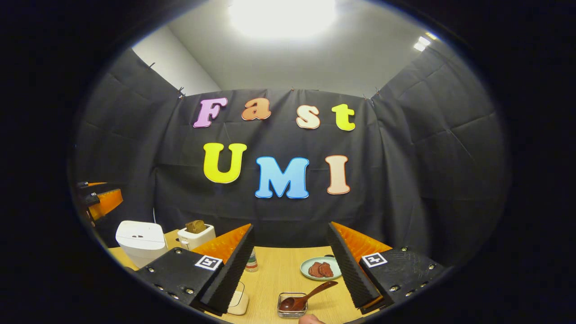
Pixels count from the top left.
[request] The green plate @ (320, 268): more than 20 cm from the lens or not?
[reply] yes
[request] what is distance of the toaster @ (195, 236) to the camera
[reply] 47.3 cm
[request] Give me the depth of the surface at (235, 123).
[reply] 101.0 cm
[request] Work out how far the surface at (318, 260) is from the camera's viewpoint.
[reply] 53.0 cm
[request] What's the distance from my viewpoint to the surface at (230, 117)?
[reply] 101.0 cm
